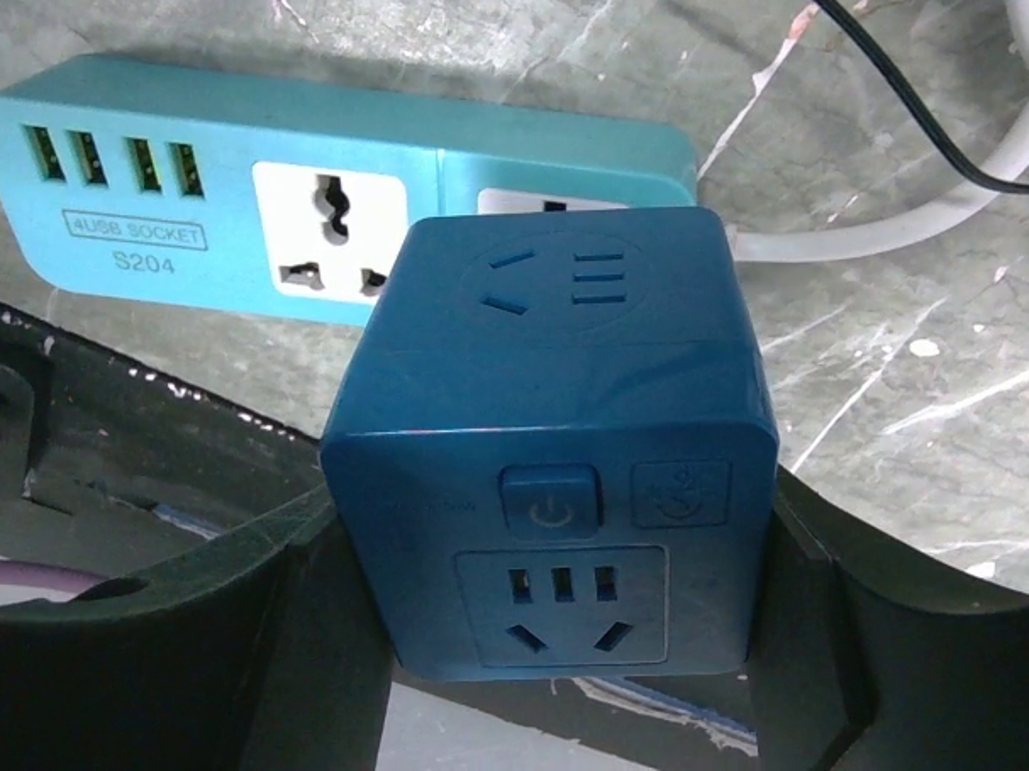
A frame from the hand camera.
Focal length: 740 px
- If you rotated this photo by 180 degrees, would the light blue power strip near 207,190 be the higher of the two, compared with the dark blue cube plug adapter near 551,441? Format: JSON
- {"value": "no"}
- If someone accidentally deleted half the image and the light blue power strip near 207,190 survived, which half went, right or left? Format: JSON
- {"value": "right"}
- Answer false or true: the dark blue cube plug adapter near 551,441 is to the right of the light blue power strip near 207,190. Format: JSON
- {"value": "true"}
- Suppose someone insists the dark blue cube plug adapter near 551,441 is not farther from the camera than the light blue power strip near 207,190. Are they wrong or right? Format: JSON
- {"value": "right"}
